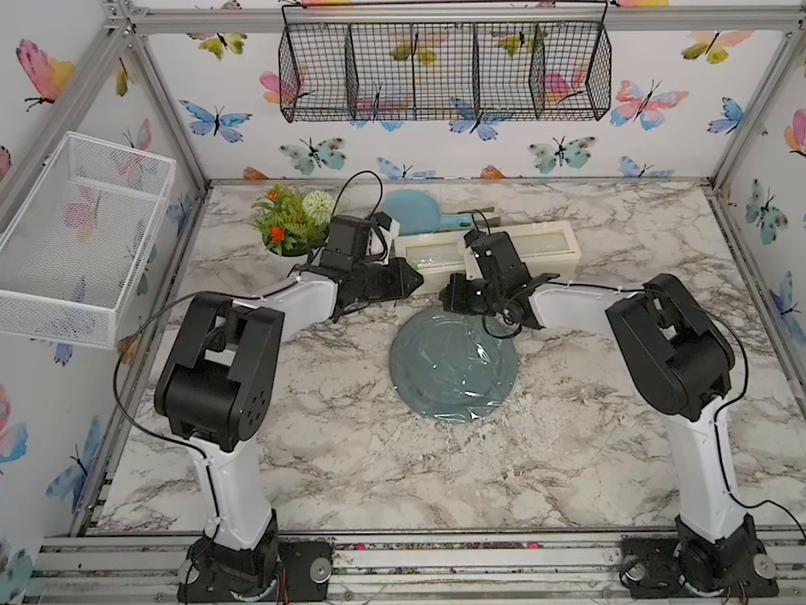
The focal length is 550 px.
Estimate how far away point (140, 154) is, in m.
0.780
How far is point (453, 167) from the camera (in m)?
1.243
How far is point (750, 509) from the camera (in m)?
0.653
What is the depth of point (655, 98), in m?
1.112
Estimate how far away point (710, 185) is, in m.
1.253
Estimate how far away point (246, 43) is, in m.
1.013
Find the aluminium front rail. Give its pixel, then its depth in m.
(54, 569), 0.765 m
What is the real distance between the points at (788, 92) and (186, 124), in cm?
119.8
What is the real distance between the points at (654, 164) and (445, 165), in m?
0.475
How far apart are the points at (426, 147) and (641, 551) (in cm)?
83.9
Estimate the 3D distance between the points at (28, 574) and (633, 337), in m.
0.863
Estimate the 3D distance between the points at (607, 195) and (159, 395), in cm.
98.1
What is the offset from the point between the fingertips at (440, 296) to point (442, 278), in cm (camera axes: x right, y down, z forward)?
0.2, -3.7, -3.8
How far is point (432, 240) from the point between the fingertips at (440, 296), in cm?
10.7
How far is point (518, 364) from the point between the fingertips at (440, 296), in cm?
18.7
